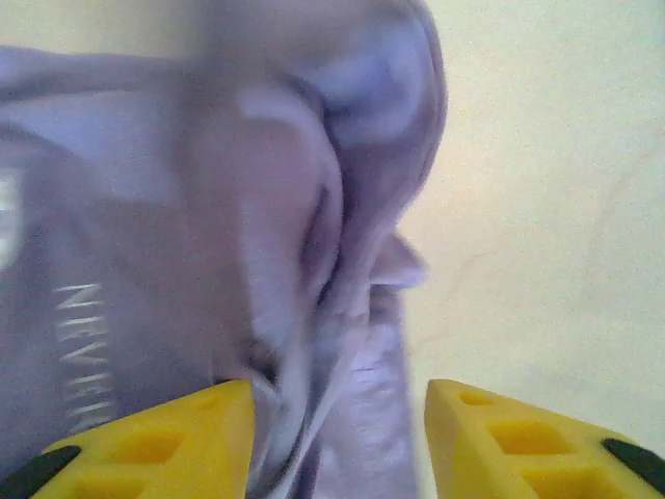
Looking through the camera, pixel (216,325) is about 17.6 cm away.
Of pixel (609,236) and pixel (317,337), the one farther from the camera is pixel (609,236).
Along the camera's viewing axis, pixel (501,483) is 5.5 cm out.
